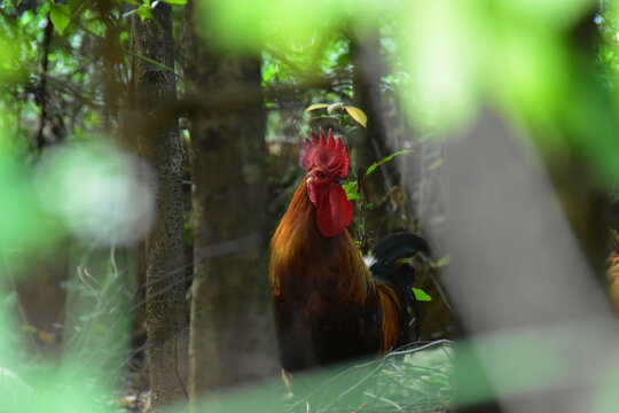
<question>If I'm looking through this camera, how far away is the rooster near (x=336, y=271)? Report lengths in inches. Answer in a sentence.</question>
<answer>The z-distance from the camera to the rooster near (x=336, y=271) is 45.9 in.</answer>
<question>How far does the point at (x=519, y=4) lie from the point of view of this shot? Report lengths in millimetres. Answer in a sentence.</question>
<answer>The distance from the camera to the point at (x=519, y=4) is 558 mm.</answer>
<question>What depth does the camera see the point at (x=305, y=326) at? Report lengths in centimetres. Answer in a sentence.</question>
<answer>The estimated depth of the point at (x=305, y=326) from the camera is 116.3 cm.</answer>
